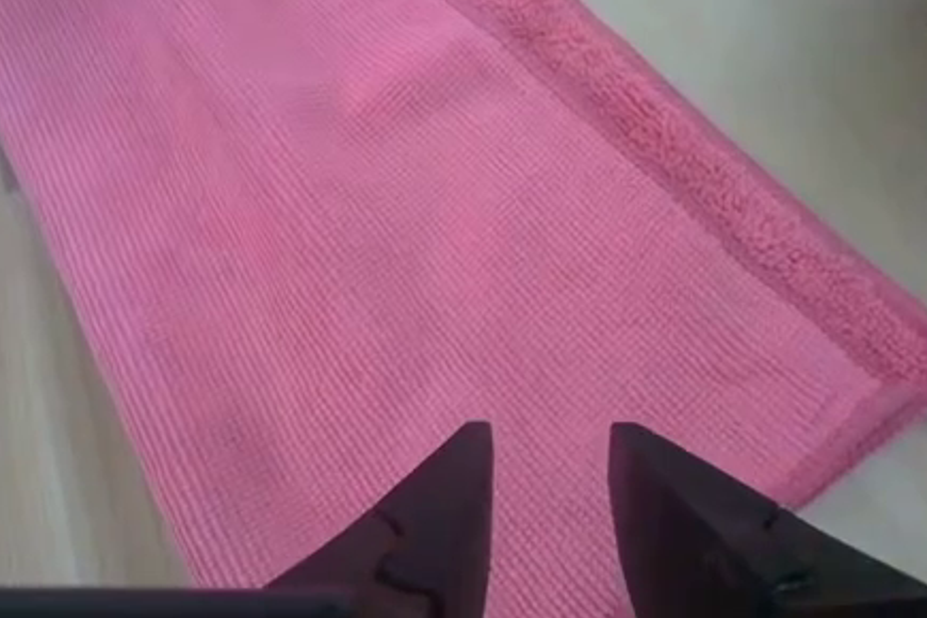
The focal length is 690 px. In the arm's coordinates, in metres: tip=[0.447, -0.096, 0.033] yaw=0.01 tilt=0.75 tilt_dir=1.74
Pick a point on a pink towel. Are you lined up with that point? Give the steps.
Pink towel: at (408, 226)
Going straight down, the gripper lands at: (562, 489)
Error right in the image ≈ -0.037 m
Error up in the image ≈ 0.068 m
Image right, in the arm's axes = (cos(yaw), sin(yaw)) = (cos(0.01), sin(0.01)) = (1.000, 0.010)
Image up, in the arm's axes = (-sin(yaw), cos(yaw)) = (-0.010, 1.000)
Move = error right · image right + error up · image up = -0.037 · (1.000, 0.010) + 0.068 · (-0.010, 1.000) = (-0.038, 0.068) m
Goal = tip + move = (0.447, -0.096) + (-0.038, 0.068) = (0.409, -0.028) m
Distance to move = √((-0.038)² + 0.068²) = 0.078 m
Lined up (within 0.02 m)? 0.078 ≥ 0.02, so no
